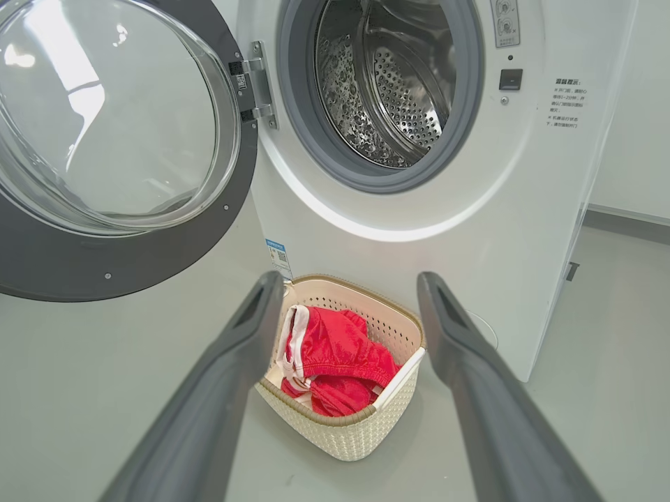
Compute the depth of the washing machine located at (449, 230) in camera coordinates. about 18.3 in
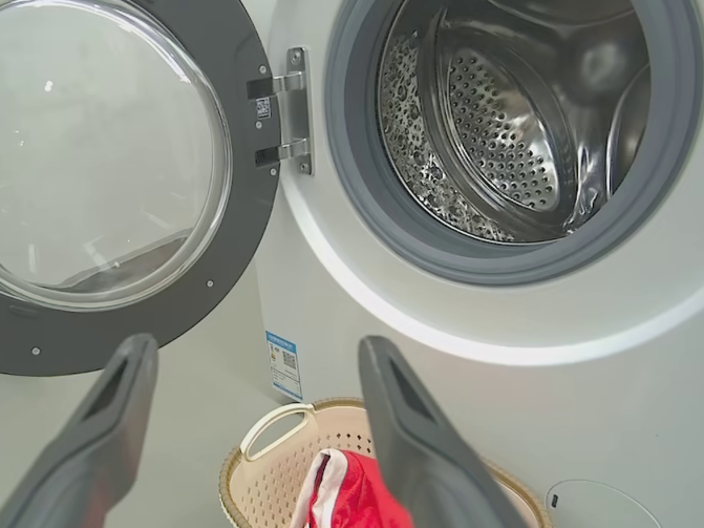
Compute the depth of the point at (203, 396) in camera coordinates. about 32.7 in
